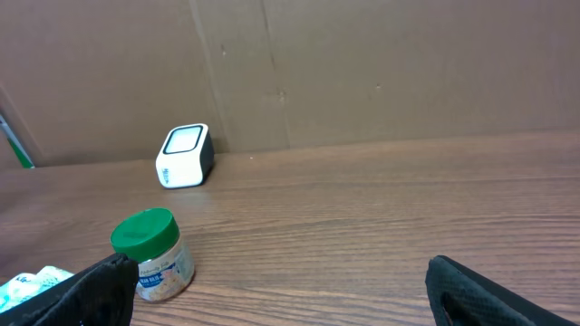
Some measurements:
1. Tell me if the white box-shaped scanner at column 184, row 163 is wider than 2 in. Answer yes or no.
yes
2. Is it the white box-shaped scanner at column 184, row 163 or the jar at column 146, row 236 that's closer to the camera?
jar
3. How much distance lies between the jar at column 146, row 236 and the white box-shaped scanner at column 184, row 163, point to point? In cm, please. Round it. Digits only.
27
